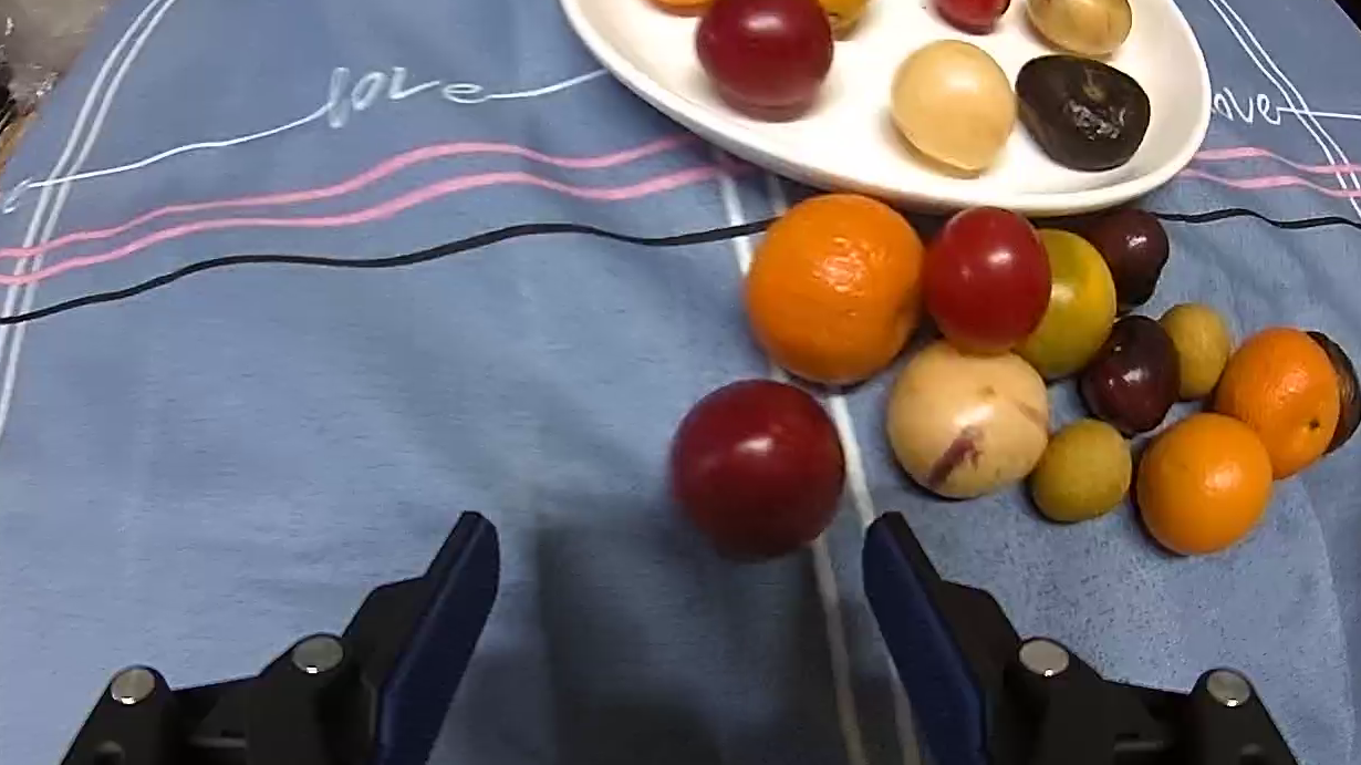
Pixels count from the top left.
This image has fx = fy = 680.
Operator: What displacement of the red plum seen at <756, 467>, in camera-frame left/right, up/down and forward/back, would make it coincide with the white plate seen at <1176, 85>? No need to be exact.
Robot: 17 cm right; 12 cm up; 6 cm forward
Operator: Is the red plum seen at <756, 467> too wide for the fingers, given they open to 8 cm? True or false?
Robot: False
